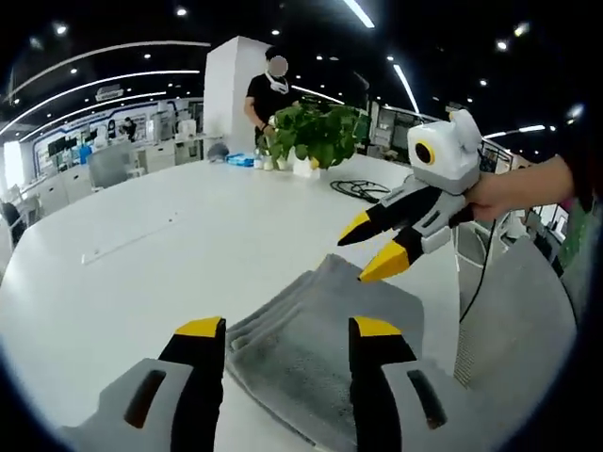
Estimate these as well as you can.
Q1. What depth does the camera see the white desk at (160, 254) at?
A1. Around 0.300 m.

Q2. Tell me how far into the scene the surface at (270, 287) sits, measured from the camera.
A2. Around 0.275 m.

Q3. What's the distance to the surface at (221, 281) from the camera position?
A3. Around 0.272 m.

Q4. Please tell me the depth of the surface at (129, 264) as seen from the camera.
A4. Around 0.262 m.

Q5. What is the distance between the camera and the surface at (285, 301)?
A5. Around 0.238 m.

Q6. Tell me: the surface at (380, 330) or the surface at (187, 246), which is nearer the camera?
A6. The surface at (380, 330).

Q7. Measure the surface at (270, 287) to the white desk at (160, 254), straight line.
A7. Around 0.214 m.

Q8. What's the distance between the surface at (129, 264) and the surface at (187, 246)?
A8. Around 0.124 m.

